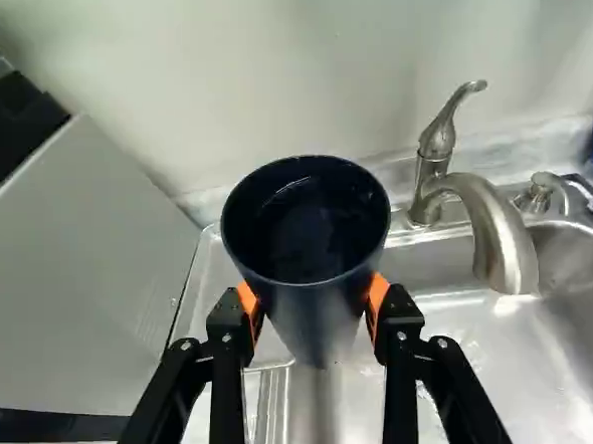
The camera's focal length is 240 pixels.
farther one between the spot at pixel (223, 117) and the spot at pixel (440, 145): spot at pixel (223, 117)
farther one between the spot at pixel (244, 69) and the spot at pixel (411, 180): spot at pixel (411, 180)
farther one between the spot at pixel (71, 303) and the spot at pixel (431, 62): spot at pixel (431, 62)
